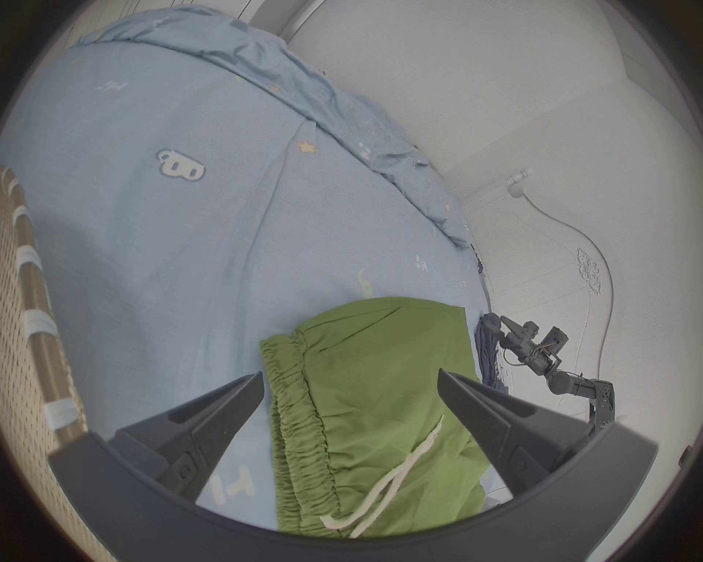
In camera coordinates, the surface at (347, 448) has a depth of 11.2 cm.
The direct distance between the surface at (358, 420) and the surface at (232, 160) works out to 27.4 cm.
Out of the surface at (265, 342) and the surface at (241, 420), the one further from the camera is the surface at (265, 342).
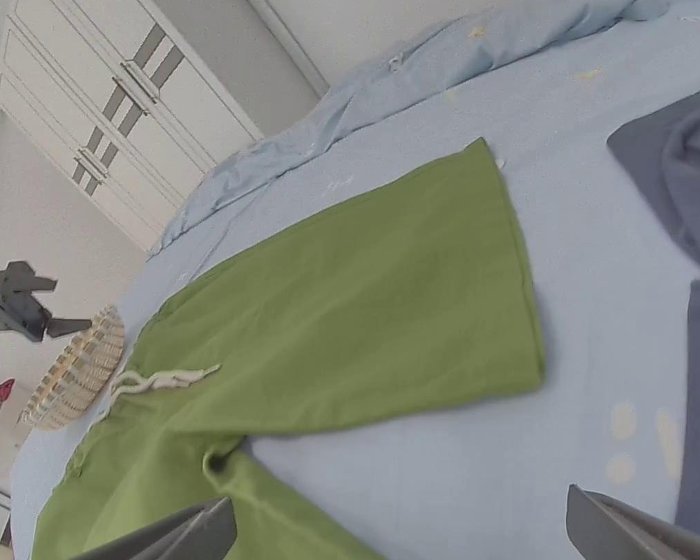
In camera coordinates, the surface at (354, 45) has a depth of 149.5 cm.
The direct distance between the surface at (609, 233) and the surface at (354, 45) works out to 168.7 cm.
Out of the surface at (645, 133) and the surface at (508, 399), the one further from the camera is the surface at (645, 133).
